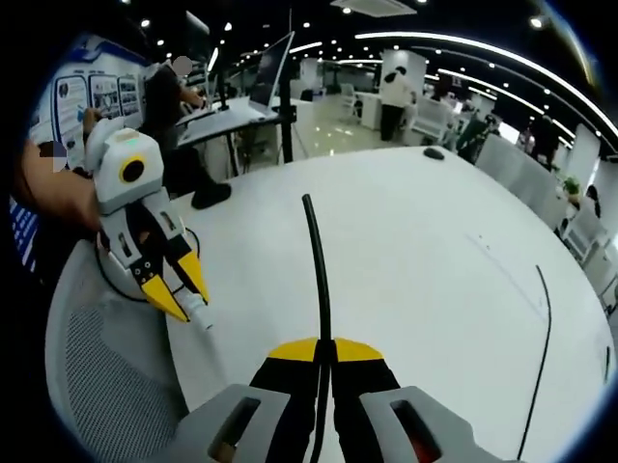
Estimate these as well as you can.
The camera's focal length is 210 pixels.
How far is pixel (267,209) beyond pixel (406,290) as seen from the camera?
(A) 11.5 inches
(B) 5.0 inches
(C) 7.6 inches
(B) 5.0 inches
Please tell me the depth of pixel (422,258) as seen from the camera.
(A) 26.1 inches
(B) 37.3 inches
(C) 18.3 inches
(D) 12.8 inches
(D) 12.8 inches
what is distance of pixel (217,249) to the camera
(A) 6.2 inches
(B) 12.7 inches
(B) 12.7 inches
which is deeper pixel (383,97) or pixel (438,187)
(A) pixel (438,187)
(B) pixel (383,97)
(B) pixel (383,97)
